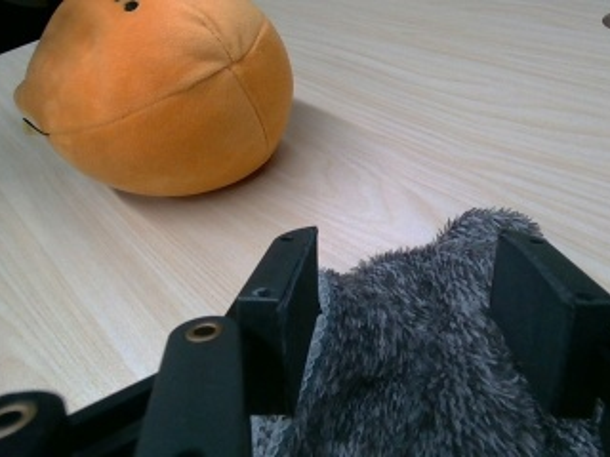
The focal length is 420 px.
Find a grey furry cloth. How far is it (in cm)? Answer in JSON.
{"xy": [382, 395], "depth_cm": 12.2}
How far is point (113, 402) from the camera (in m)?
0.06
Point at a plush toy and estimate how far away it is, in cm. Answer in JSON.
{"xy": [153, 92], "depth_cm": 17.8}
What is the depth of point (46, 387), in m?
0.17
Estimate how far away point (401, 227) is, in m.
0.20
